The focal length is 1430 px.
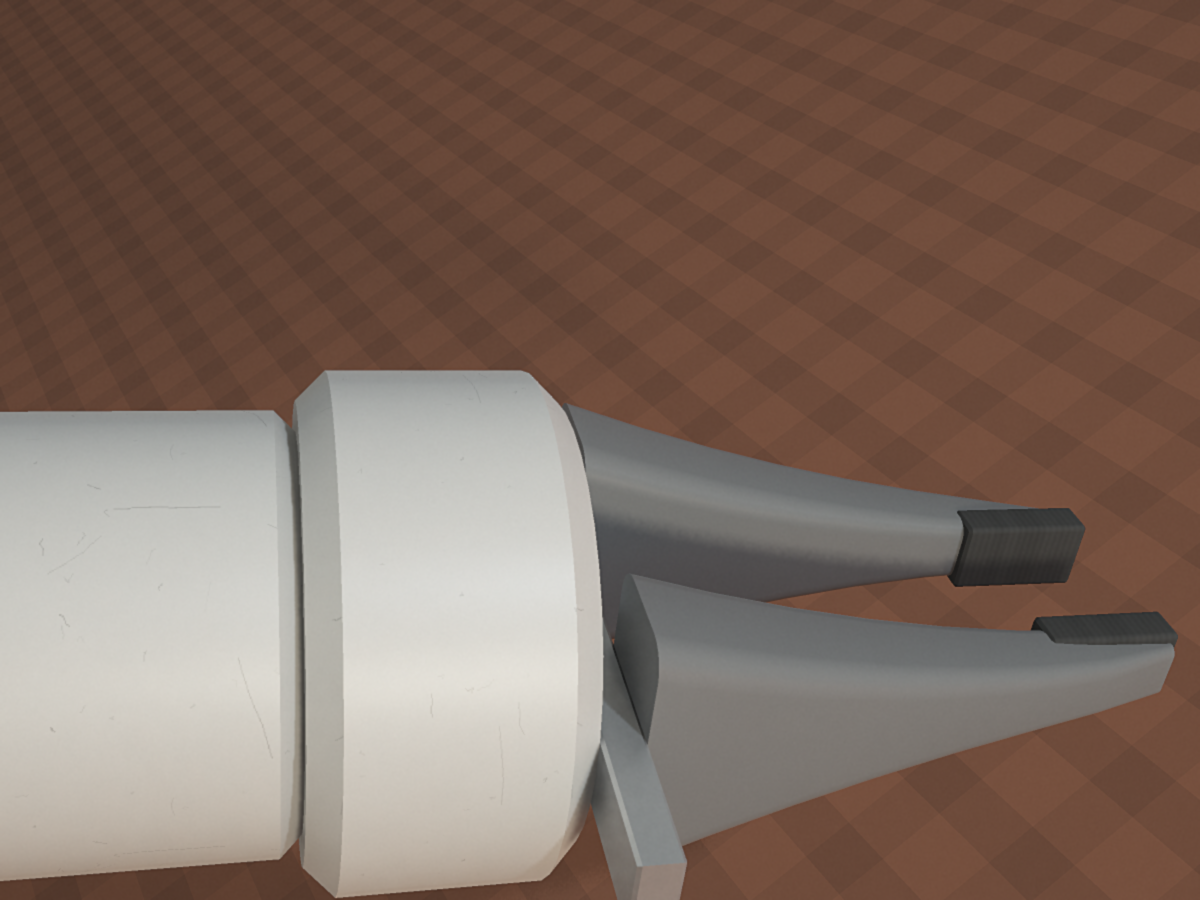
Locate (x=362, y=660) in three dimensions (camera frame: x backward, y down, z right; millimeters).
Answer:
(-167, 25, -28)

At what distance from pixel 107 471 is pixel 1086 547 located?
25.9 cm

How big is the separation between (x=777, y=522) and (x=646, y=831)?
0.231 ft

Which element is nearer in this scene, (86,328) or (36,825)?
(36,825)

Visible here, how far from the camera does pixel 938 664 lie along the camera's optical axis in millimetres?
197

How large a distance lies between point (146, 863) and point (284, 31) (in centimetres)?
70.1

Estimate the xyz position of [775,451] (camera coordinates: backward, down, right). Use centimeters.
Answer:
(-42.4, 0.0, 5.2)

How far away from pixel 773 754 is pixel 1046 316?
26.7 centimetres

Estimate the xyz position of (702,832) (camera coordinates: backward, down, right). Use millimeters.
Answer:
(-194, 52, 14)

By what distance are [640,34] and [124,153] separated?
0.304m

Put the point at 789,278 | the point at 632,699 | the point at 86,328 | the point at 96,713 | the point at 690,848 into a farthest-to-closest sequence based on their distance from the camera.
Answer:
the point at 86,328 → the point at 789,278 → the point at 690,848 → the point at 632,699 → the point at 96,713

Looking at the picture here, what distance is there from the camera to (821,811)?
334 mm

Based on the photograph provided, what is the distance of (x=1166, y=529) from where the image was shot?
13.90 inches

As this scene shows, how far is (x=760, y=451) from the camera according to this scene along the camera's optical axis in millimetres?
426

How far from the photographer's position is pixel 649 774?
17.6cm

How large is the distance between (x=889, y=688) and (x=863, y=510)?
0.149ft

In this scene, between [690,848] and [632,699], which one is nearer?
[632,699]

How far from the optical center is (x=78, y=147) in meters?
0.803

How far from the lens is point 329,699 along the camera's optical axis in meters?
0.168

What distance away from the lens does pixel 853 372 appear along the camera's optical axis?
43.5cm

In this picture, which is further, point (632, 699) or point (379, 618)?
point (632, 699)

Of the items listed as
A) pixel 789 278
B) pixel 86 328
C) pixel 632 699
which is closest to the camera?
pixel 632 699

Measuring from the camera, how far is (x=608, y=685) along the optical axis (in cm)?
19.0
